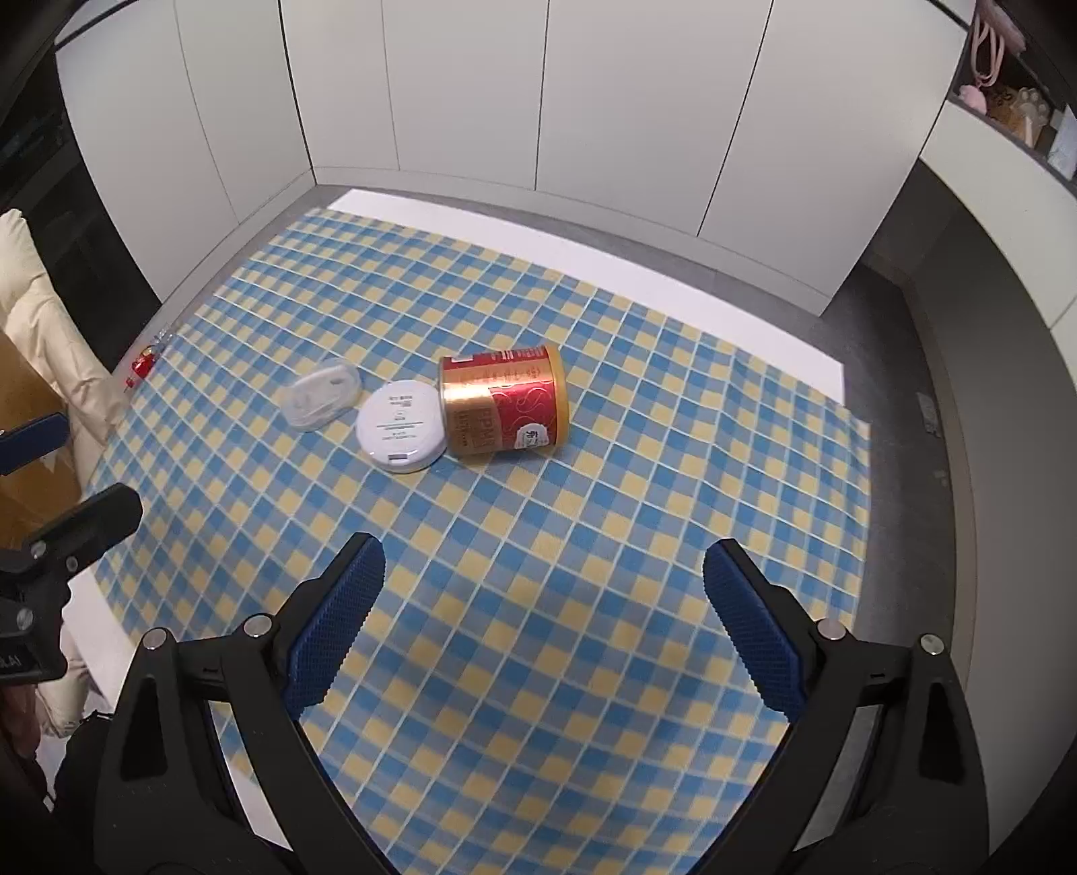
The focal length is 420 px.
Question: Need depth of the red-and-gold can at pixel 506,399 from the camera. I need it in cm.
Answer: 20.1 cm.

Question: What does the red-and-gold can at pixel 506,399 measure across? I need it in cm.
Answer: 6.1 cm wide.

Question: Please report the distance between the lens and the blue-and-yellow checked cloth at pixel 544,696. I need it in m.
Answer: Somewhere near 0.176 m.

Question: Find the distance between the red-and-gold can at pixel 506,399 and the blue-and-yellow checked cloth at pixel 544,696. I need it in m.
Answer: About 0.152 m apart.

